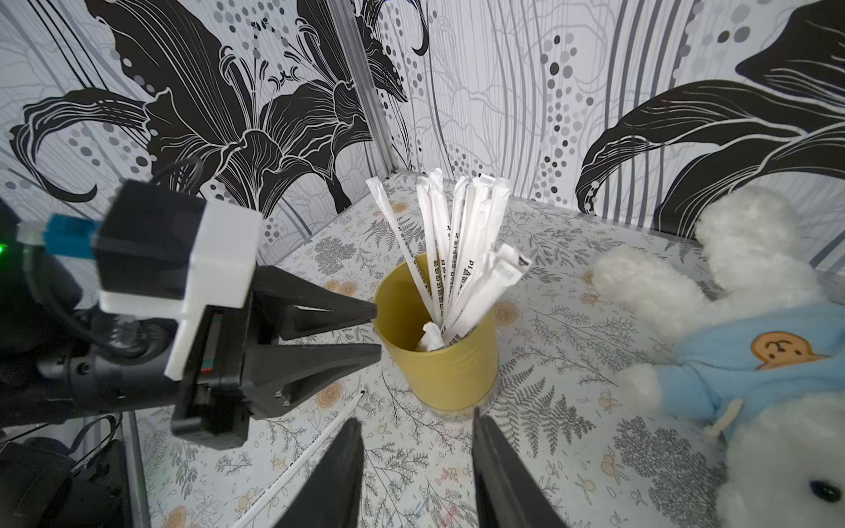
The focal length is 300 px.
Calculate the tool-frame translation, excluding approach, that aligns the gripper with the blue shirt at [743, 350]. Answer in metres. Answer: It's 0.270 m right and 0.082 m down.
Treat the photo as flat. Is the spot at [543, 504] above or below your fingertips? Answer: In the photo, the spot at [543, 504] is below the fingertips.
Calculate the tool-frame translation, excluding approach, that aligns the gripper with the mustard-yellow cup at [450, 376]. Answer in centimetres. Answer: It's 2.7 cm right and 11.2 cm down.
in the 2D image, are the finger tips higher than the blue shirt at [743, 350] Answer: No.
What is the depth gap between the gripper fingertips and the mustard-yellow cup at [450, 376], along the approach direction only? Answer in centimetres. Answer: About 13.0 cm, forward only.
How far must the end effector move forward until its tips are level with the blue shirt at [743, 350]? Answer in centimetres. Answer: About 13.0 cm along the axis.
